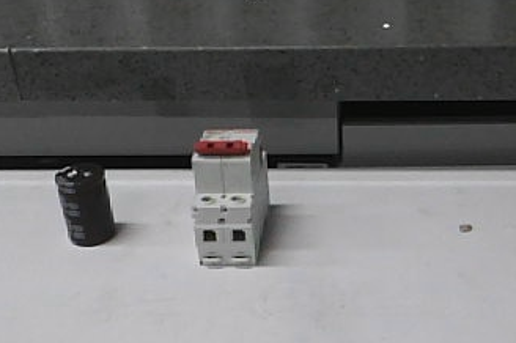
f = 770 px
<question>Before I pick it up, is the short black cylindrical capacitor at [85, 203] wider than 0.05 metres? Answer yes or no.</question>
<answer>no</answer>
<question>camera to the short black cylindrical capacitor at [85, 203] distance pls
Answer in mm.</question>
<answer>482</answer>
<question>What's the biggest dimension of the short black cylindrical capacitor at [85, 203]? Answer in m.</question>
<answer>0.053</answer>
